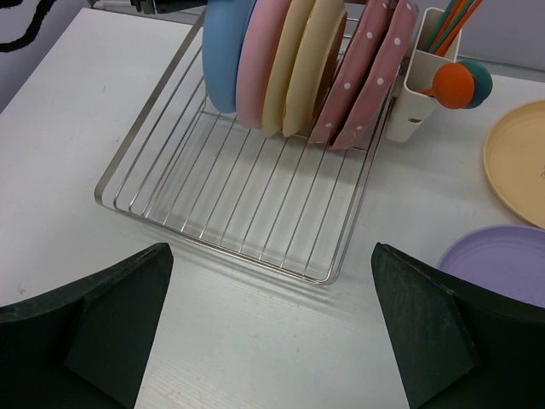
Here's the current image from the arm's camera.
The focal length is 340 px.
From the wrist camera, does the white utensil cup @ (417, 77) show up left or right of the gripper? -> Right.
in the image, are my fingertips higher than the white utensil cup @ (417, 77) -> No.
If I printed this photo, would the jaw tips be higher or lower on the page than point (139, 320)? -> Higher.
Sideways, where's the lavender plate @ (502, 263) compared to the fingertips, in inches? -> 11.0 inches to the right.
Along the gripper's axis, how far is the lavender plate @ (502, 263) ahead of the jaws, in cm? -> 12.6 centimetres.
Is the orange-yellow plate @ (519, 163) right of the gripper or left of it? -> Right.
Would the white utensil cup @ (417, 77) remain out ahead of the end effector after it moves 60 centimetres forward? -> No.
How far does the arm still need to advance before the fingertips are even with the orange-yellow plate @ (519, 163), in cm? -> 24.9 centimetres.
